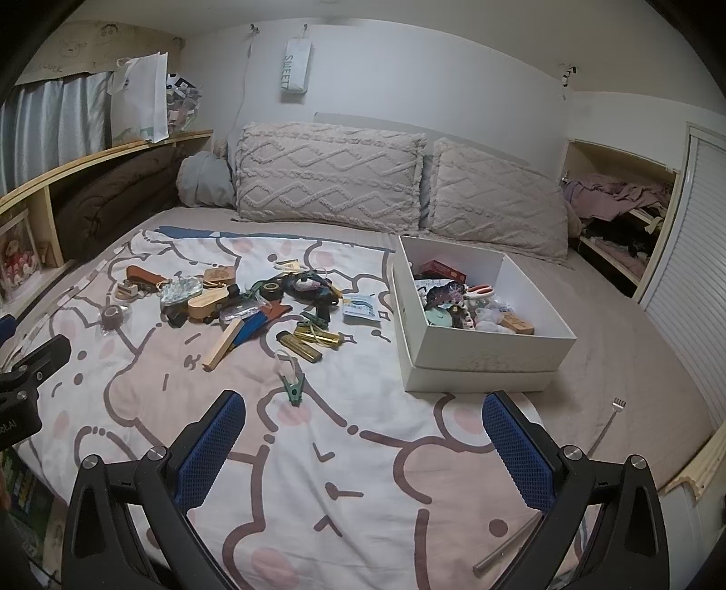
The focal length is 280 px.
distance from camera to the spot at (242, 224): 871 millimetres
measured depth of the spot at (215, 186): 883 millimetres
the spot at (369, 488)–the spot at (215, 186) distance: 1086 millimetres
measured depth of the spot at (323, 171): 857 millimetres
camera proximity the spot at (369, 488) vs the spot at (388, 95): the spot at (369, 488)
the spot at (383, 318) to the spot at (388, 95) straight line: 1185 millimetres
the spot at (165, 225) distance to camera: 758 millimetres
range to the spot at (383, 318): 516 millimetres
